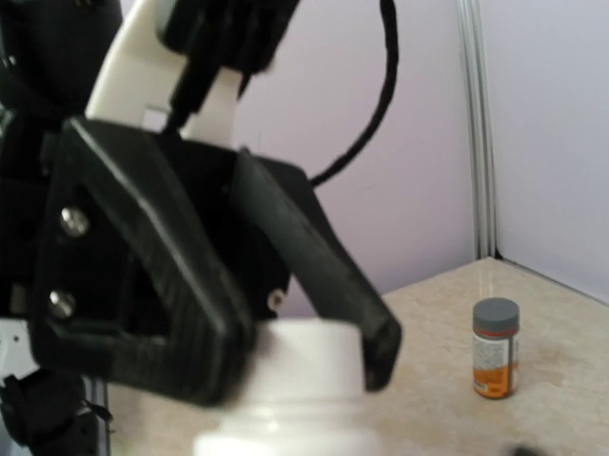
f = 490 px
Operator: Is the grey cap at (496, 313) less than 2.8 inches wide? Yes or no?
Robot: yes
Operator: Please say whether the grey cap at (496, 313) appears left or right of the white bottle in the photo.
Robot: right
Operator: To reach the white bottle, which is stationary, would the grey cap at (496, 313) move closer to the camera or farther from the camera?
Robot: closer
